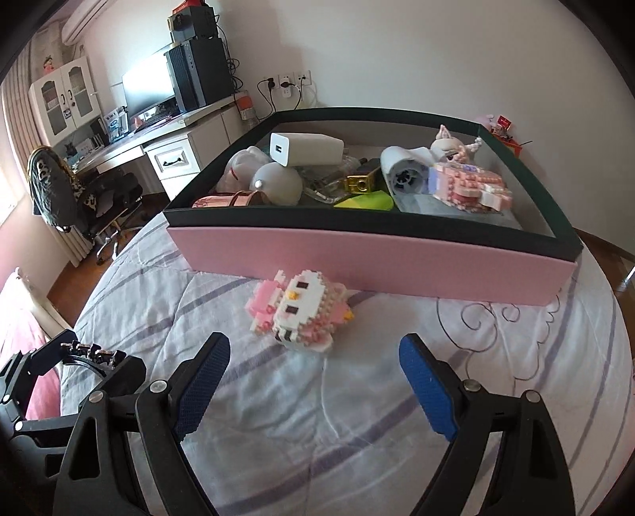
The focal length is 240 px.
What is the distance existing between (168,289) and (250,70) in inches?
53.11

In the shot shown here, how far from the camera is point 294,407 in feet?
0.352

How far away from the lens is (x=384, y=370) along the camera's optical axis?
11.5cm

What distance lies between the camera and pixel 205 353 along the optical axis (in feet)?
0.302

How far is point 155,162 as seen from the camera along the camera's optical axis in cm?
88.1

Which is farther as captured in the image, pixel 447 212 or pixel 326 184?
pixel 326 184

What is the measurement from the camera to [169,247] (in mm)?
199

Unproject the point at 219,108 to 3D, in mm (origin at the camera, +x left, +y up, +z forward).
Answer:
(442, 776, 910)

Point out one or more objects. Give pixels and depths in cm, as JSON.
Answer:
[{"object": "pink box", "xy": [357, 254], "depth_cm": 12.6}, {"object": "white charger", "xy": [302, 149], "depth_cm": 16.4}]

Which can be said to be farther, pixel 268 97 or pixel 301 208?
pixel 268 97

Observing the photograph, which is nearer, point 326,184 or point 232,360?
point 232,360

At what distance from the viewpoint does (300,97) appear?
1.007 m

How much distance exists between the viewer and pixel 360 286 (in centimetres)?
14.7

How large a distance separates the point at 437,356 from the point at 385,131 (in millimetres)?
272

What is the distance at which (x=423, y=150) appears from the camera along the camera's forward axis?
6.26 inches

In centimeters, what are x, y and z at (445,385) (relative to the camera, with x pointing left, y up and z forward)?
(-4.6, -4.0, 7.0)

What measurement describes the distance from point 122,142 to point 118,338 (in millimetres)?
1589

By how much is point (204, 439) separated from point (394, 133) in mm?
352
